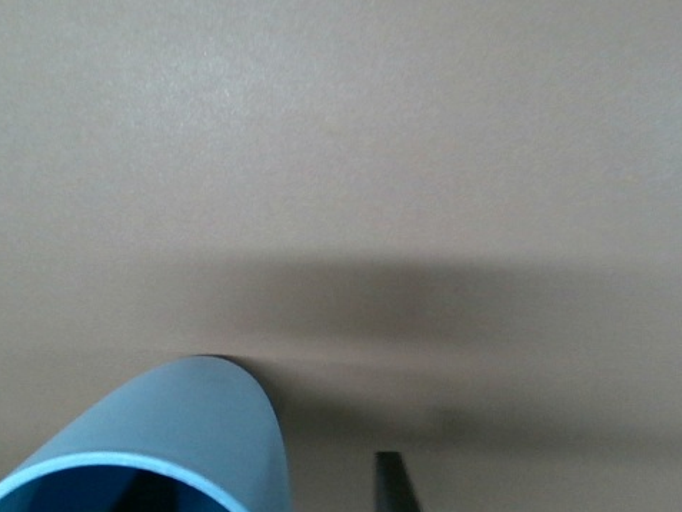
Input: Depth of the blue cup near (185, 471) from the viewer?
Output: 11.4cm
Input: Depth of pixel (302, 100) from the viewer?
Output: 18.6cm
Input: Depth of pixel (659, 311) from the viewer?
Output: 20.9cm
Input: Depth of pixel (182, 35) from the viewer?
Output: 18.0cm
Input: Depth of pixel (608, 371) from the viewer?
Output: 21.2cm
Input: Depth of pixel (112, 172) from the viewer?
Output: 18.6cm
